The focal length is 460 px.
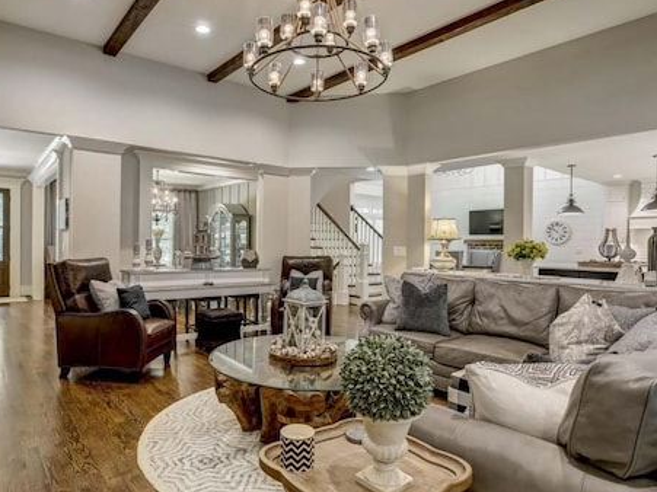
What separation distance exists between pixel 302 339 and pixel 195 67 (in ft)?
13.7

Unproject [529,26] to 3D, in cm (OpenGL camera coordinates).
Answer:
(201, 222, -485)

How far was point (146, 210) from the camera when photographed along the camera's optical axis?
5847 millimetres

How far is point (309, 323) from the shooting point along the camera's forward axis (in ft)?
10.6

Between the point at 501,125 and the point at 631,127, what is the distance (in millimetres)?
1357

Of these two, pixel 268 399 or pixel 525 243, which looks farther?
pixel 525 243

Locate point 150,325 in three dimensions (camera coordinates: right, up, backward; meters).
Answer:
(-1.71, -0.76, -4.26)

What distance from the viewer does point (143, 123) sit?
5491mm

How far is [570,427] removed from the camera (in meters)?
1.38

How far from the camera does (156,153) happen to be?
5806 millimetres

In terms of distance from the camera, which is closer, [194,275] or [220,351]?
[220,351]

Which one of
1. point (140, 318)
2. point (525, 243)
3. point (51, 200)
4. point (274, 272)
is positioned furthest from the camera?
point (51, 200)

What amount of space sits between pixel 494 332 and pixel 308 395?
2.12m

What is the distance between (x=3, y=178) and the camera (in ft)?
28.7

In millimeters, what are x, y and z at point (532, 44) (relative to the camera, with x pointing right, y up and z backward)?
(2204, 2207, -5248)

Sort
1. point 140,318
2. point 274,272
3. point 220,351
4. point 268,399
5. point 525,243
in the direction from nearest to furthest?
point 268,399 → point 220,351 → point 140,318 → point 525,243 → point 274,272

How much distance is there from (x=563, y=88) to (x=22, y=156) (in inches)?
308

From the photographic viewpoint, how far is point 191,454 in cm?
275

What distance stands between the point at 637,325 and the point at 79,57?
572cm

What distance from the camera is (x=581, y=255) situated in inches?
416

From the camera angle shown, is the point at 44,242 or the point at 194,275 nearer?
the point at 194,275

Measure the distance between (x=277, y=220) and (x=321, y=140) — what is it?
1.36m

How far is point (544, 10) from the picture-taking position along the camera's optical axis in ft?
14.9
